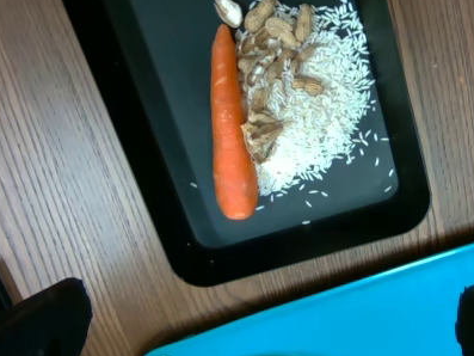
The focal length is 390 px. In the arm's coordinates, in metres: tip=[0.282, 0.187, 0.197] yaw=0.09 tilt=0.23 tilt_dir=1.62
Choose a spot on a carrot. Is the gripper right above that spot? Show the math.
Carrot: pixel (234, 175)
Where the gripper would land: (271, 155)
Error right in the image ≈ -0.025 m
Error up in the image ≈ -0.014 m
Image right, in the arm's axes = (cos(yaw), sin(yaw)) = (cos(0.09), sin(0.09)) = (0.996, 0.090)
Image up, in the arm's axes = (-sin(yaw), cos(yaw)) = (-0.090, 0.996)
Move = error right · image right + error up · image up = -0.025 · (0.996, 0.090) + (-0.014) · (-0.090, 0.996) = (-0.024, -0.016) m
New position = tip + move = (0.282, 0.187) + (-0.024, -0.016) = (0.258, 0.171) m
Distance to move = √((-0.024)² + (-0.016)²) = 0.029 m
Lined up (within 0.02 m)? 0.029 ≥ 0.02, so no
